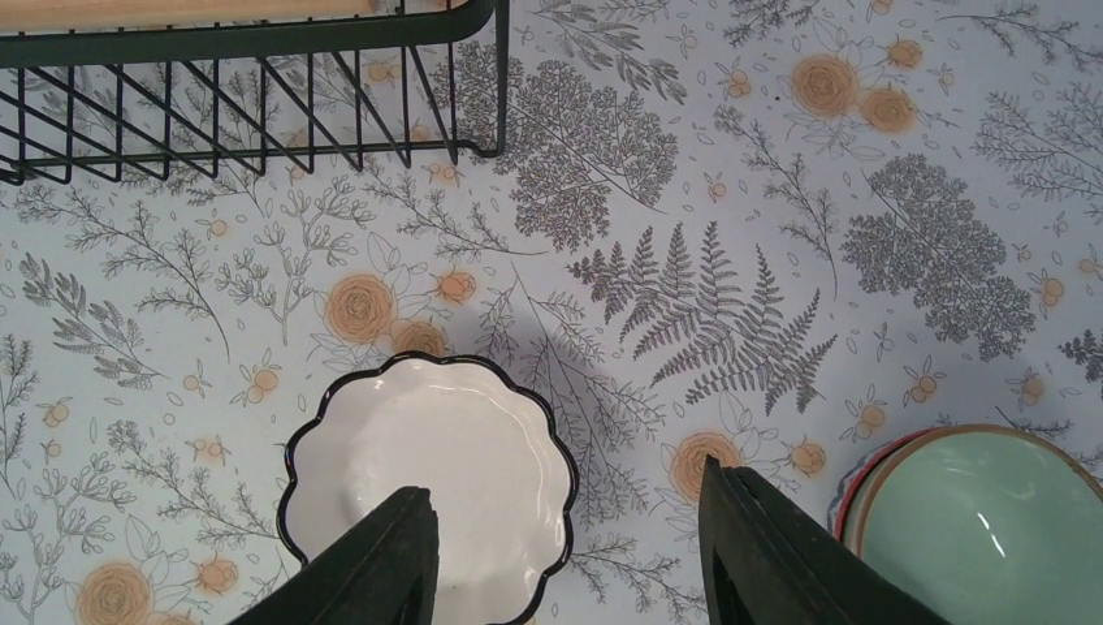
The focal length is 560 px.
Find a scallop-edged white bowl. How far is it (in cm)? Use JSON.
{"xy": [427, 422], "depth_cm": 30.5}
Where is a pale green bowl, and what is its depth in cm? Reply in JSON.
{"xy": [982, 520], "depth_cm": 27.1}
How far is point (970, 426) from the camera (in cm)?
24.2
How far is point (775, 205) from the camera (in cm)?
32.7
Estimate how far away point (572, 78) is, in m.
0.334
